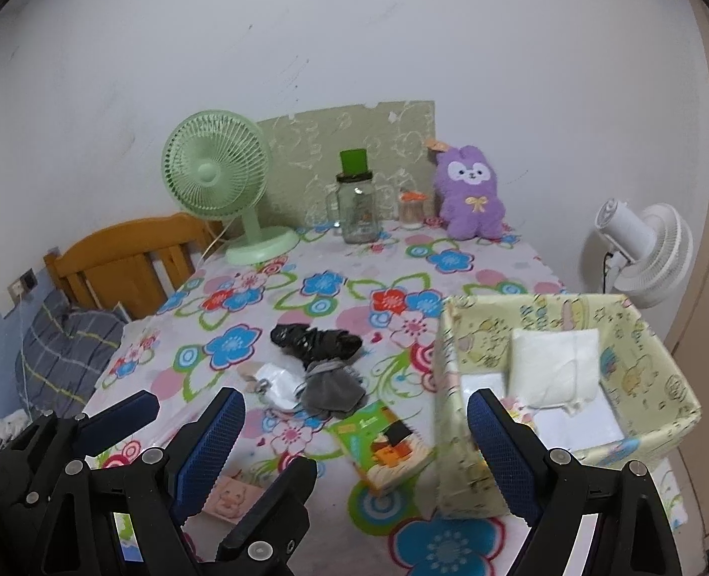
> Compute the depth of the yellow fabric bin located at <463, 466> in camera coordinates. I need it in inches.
4.9
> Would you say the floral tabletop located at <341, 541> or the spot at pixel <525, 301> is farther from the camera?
spot at pixel <525, 301>
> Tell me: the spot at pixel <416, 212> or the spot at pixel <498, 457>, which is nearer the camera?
spot at pixel <498, 457>
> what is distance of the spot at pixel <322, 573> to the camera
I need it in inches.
5.8
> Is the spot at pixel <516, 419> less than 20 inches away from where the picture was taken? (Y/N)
Y.
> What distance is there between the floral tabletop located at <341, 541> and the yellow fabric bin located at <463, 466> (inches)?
4.9
